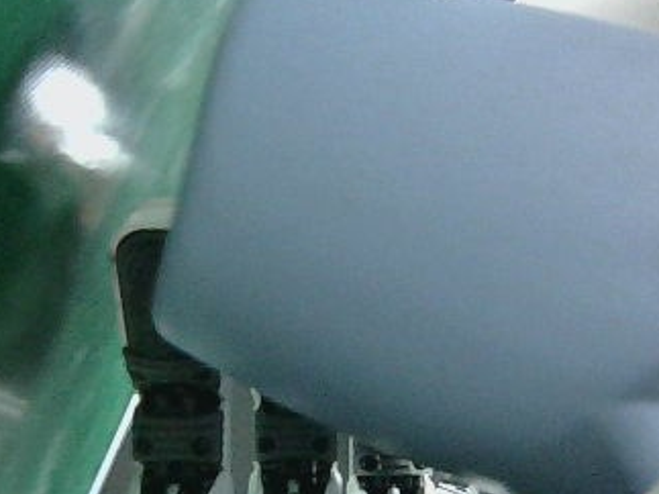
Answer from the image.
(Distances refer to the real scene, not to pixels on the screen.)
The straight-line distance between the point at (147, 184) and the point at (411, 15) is 11.9 cm.
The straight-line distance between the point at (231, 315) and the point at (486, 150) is 3.5 cm.
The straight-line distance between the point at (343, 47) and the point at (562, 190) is 2.9 cm.
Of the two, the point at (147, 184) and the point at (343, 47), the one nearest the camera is the point at (343, 47).
